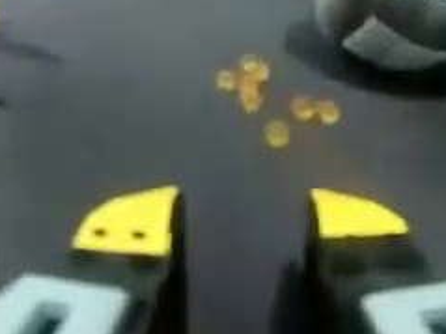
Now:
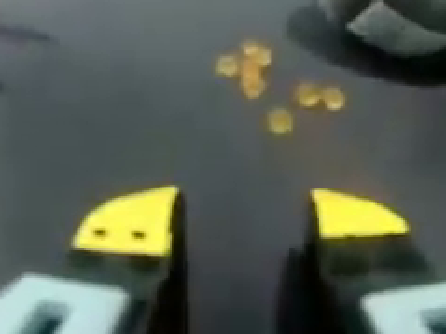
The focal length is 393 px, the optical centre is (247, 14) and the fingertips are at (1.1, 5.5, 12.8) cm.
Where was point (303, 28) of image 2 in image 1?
[299, 42]
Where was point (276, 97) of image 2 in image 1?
[274, 111]
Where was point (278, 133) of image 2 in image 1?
[276, 146]
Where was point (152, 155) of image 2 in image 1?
[152, 165]
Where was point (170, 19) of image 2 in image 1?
[170, 33]
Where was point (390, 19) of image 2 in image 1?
[384, 35]
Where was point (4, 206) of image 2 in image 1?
[10, 212]
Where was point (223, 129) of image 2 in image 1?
[221, 141]
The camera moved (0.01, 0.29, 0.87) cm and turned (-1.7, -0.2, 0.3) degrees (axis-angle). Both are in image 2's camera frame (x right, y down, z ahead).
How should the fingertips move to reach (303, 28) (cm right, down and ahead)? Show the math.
Same point in image 1: (299, 42)
Lens distortion: small
Corrected for the turn = (299, 42) rotated by (1.7, 0.2, -0.3) degrees = (300, 30)
Parallax in x = 300 - 303 = -3 px, too small to triangulate
Depth by eye ≈ 38.4 cm
Right of the camera = (x - centre x) · depth / focal length = (303 - 247) · 38.4 / 393 = 5.5 cm
Down from the camera = (y - centre y) · depth / focal length = (28 - 14) · 38.4 / 393 = 1.4 cm
Offset = (right, down, depth) - fingertips = (5.5, 1.4, 38.4) - (1.1, 5.5, 12.8) = (4.4, -4.1, 25.6) cm
Between the fingers? no
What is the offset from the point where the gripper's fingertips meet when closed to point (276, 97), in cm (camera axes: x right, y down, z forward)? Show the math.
Same point in image 1: (274, 111)
Lens distortion: small
Corrected for the turn = (274, 111) rotated by (1.7, 0.2, -0.3) degrees = (276, 99)
Parallax in y = 99 - 97 = 2 px, too small to triangulate
Depth by eye ≈ 25.6 cm
Right of the camera = (x - centre x) · depth / focal length = (276 - 247) · 25.6 / 393 = 1.9 cm
Down from the camera = (y - centre y) · depth / focal length = (97 - 14) · 25.6 / 393 = 5.4 cm
Offset = (right, down, depth) - fingertips = (1.9, 5.4, 25.6) - (1.1, 5.5, 12.8) = (0.8, -0.1, 12.8) cm
Between the fingers? no
